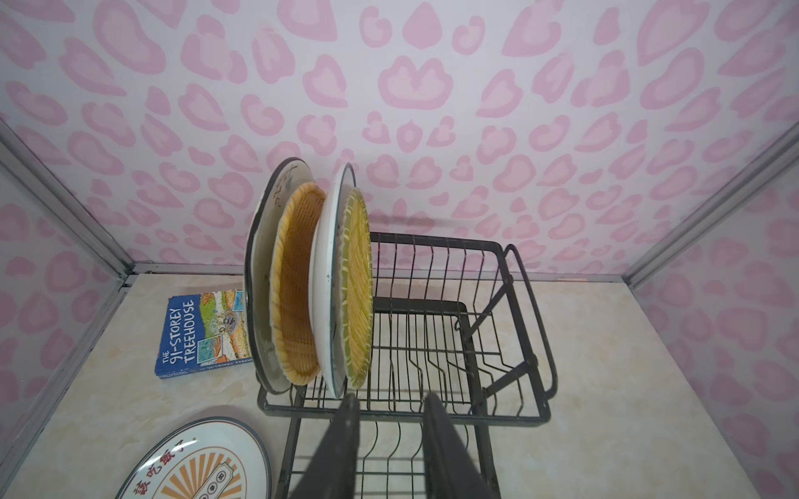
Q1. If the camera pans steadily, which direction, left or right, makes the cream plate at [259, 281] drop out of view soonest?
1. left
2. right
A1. 2

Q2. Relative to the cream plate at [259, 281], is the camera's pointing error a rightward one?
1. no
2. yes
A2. 2

